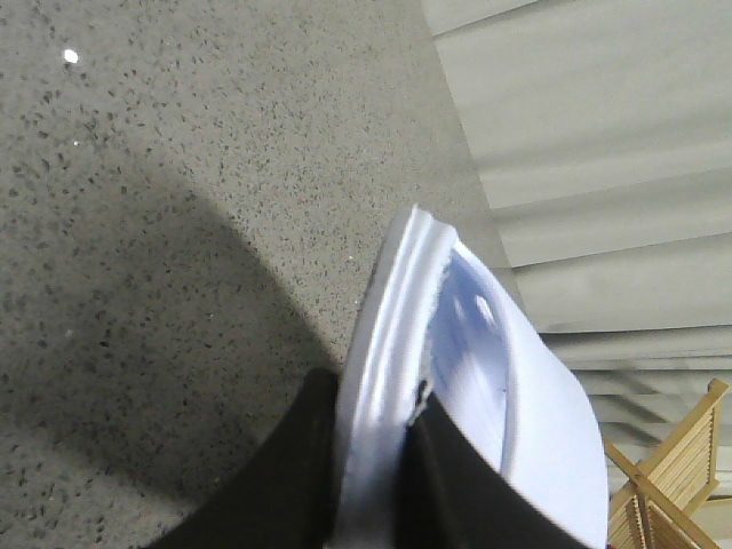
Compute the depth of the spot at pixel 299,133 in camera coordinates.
The spot at pixel 299,133 sits about 0.305 metres away.
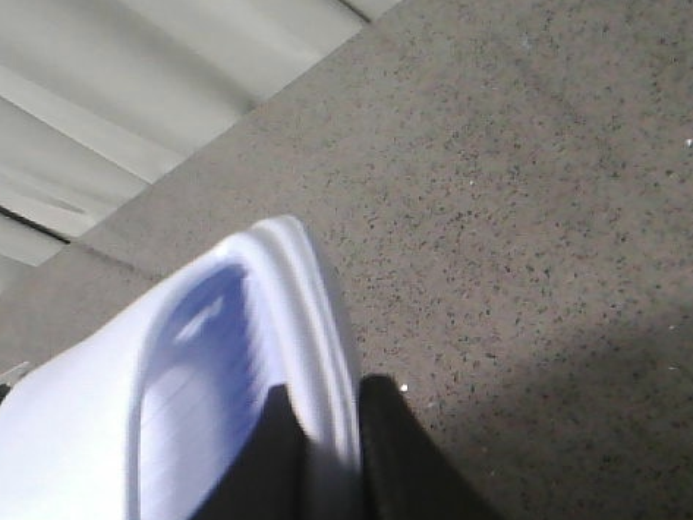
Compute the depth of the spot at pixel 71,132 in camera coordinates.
The spot at pixel 71,132 sits about 0.793 metres away.
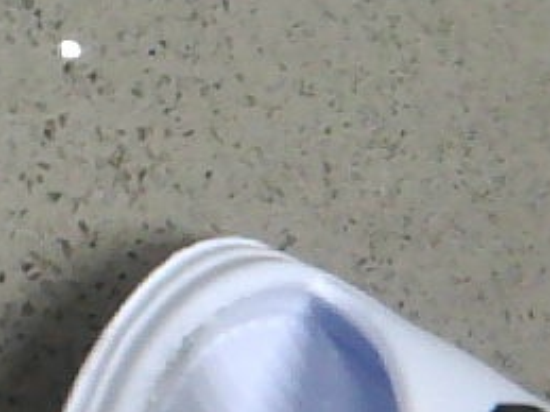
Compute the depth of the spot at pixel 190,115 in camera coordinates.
The spot at pixel 190,115 sits about 0.209 metres away.
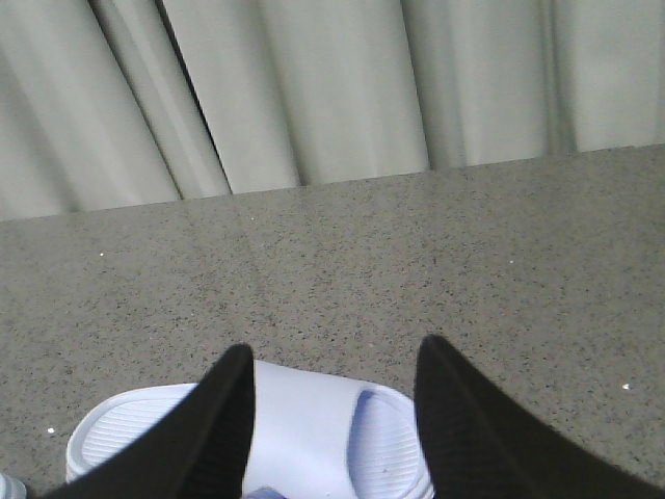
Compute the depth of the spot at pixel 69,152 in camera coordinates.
The spot at pixel 69,152 sits about 0.713 metres away.
